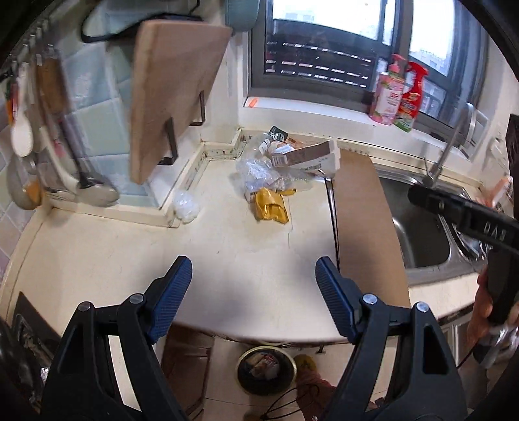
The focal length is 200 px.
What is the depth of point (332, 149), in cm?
44.6
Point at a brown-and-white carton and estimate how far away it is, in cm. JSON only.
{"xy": [308, 156], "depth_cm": 45.0}
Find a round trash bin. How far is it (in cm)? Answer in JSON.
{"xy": [266, 369], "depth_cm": 71.7}
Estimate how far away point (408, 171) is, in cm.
61.2
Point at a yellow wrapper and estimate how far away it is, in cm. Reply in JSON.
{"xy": [271, 207], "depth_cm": 41.0}
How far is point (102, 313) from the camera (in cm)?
6.1
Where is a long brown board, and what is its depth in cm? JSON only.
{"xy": [363, 227], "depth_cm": 41.8}
